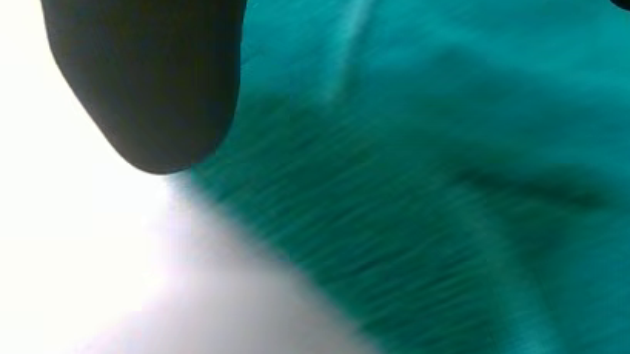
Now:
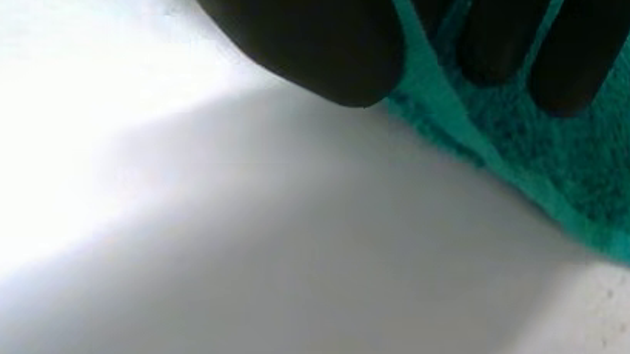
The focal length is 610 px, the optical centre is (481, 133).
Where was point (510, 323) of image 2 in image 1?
out of view
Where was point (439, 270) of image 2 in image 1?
out of view
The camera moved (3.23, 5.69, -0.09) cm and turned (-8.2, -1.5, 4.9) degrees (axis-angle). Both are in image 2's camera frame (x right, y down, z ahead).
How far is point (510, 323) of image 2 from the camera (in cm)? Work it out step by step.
In image 1: out of view, so can't triangulate
Depth ≈ 12.6 cm
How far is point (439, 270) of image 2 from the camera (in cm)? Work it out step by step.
In image 1: out of view, so can't triangulate
Depth ≈ 12.6 cm
